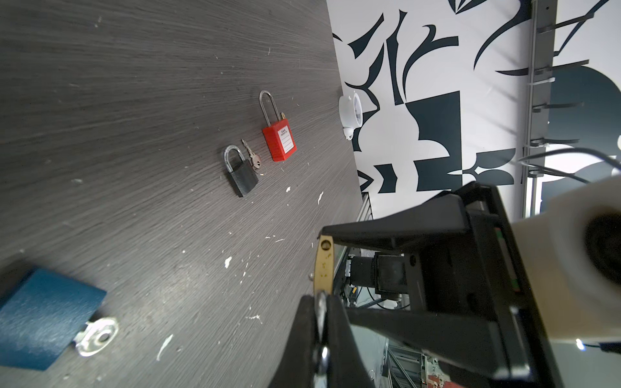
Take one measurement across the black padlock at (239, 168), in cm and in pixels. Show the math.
Real span ≈ 2.8 cm
Opposite edges: (229, 174), (251, 163)
Apparent span = √((251 − 229)² + (174 − 163)²) = 25 px
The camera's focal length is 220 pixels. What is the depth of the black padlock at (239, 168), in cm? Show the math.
Distance from the camera = focal length × real span / apparent span = 220 × 2.8 / 25 = 24.6 cm
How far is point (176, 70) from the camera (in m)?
0.19
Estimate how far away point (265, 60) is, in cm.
30.8
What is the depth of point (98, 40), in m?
0.14
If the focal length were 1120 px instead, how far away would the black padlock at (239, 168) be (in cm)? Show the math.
Distance from the camera = focal length × real span / apparent span = 1120 × 2.8 / 25 = 125.4 cm
